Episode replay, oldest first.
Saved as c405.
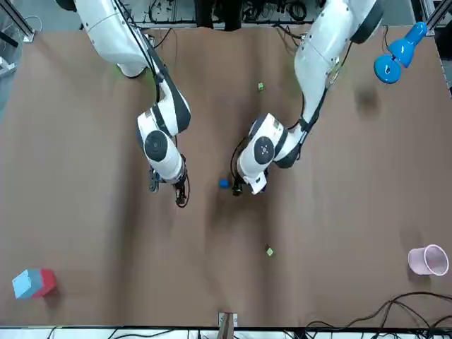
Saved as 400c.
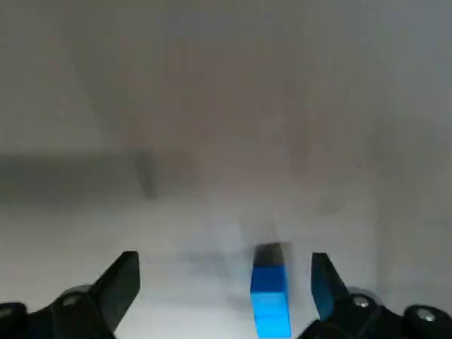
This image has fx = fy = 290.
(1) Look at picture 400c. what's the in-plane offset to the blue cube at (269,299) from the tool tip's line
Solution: right by 2 centimeters, down by 2 centimeters
